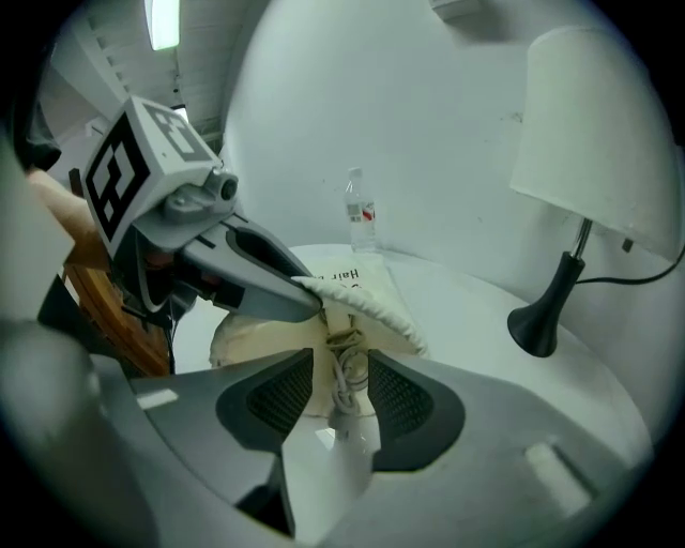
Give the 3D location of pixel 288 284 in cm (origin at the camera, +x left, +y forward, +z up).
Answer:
(3.8, 11.4, -0.9)

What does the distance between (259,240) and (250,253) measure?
0.014m

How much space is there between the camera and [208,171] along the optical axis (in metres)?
0.083

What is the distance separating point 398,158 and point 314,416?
1.587 ft

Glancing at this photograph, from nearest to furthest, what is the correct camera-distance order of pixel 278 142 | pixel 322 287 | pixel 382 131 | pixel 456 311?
pixel 322 287 < pixel 456 311 < pixel 382 131 < pixel 278 142

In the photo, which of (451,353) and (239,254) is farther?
(451,353)

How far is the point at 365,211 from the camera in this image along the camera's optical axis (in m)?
0.349

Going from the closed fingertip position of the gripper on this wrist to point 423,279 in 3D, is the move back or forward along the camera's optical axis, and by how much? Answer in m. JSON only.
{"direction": "forward", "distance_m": 0.216}

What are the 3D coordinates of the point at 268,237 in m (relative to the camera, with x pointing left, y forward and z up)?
(0.069, 0.144, 0.034)

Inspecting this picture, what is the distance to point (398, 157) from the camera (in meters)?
0.315

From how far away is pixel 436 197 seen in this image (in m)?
0.298

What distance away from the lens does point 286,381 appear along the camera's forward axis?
0.075 metres

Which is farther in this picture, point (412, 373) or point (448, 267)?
point (448, 267)

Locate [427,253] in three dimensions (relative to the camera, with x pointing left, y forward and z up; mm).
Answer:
(-217, 374, 48)

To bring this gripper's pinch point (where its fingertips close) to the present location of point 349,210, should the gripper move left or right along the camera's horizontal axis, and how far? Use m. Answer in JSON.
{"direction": "right", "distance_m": 0.027}

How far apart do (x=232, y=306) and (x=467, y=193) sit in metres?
0.387

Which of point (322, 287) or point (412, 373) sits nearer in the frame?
point (412, 373)

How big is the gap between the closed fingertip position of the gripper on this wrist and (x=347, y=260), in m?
0.211

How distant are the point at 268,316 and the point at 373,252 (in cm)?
34.2

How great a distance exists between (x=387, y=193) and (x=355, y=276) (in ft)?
0.877

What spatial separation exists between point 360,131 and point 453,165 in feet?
0.853

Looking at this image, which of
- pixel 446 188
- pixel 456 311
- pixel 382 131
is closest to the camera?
pixel 456 311

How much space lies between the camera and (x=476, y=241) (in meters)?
0.268

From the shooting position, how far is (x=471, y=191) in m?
0.236

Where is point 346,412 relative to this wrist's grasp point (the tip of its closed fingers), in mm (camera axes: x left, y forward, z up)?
(-13, 31, -93)

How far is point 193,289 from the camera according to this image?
83 mm

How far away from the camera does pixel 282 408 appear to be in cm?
6.9
